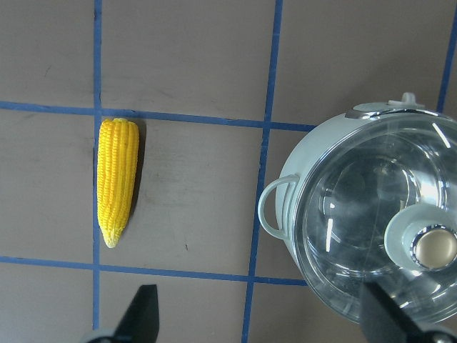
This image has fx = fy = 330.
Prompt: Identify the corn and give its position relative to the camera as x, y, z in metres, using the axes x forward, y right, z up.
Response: (0.430, -0.146, 0.045)

